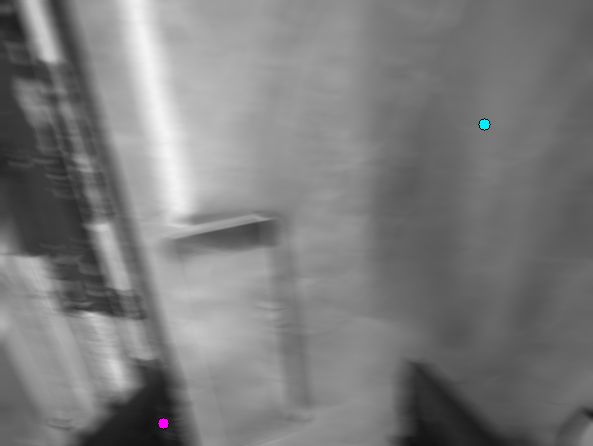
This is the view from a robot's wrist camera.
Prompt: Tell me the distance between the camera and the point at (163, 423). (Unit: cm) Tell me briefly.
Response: That's 9.3 cm.

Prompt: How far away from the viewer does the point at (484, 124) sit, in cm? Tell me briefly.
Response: About 16.9 cm.

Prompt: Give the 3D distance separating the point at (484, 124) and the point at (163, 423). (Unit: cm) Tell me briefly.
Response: Around 21.3 cm, point to point.

